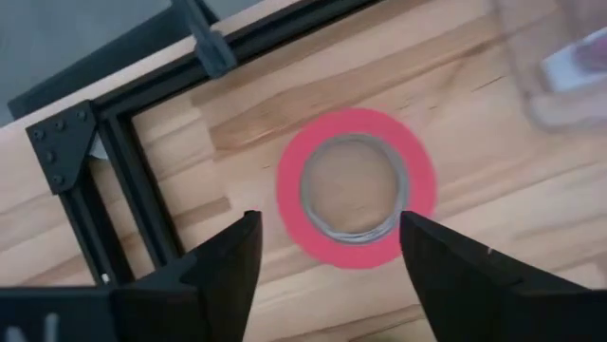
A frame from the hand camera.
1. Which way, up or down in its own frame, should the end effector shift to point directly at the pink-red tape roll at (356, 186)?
Down
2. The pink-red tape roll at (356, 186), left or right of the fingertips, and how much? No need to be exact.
Right by 0.03 m
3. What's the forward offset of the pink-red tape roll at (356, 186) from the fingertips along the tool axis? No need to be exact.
Around 0.14 m
